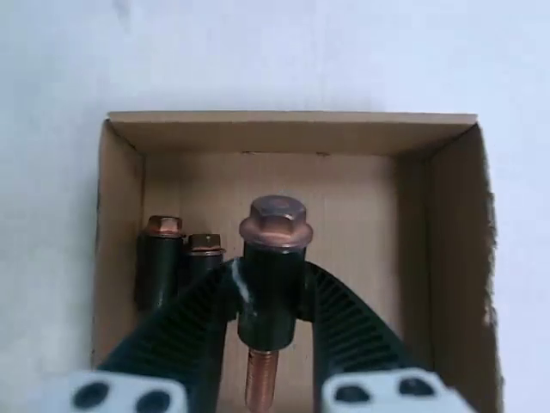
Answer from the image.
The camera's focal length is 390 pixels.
Query: How far does the surface at 191,159 lie from the point of view of this shot?
Result: Approx. 0.216 meters
Query: Distance of the surface at 465,148 relative to the surface at 464,215?
Result: Approx. 0.033 meters
Query: Along the viewing direction, how far away is the surface at 175,341?
Result: Approx. 0.093 meters
Query: Which one's further back, the surface at 464,215 or the surface at 124,33?
Result: The surface at 124,33
Query: depth from camera for the surface at 42,371
Result: Approx. 0.198 meters
Query: What distance is the surface at 465,148 from the camera at?
Result: Approx. 0.189 meters
Query: Measure the straight-line distance from the surface at 191,159 to the surface at 175,341.
Result: Approx. 0.139 meters
Query: Find the real distance, not the image one, between the surface at 124,33 and the surface at 174,207.
Result: Approx. 0.106 meters
